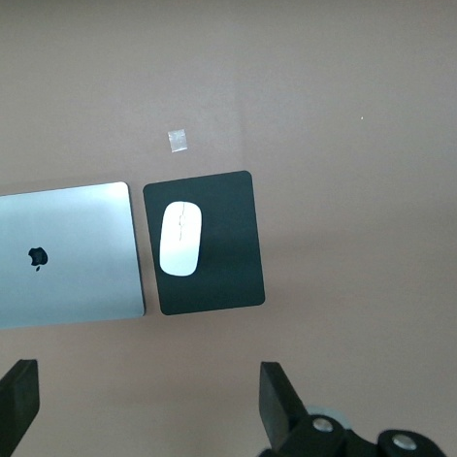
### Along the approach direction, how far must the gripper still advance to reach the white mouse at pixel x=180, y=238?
Around 39.3 centimeters to go.

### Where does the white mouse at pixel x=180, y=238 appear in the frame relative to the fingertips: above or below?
The white mouse at pixel x=180, y=238 appears above the fingertips in the frame.

